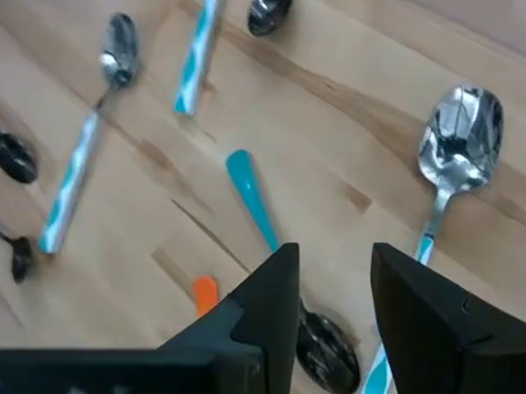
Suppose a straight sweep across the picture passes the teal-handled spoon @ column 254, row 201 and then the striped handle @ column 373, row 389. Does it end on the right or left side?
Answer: Right.
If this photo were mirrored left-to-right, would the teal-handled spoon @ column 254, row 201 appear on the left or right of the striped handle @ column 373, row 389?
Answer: Right.
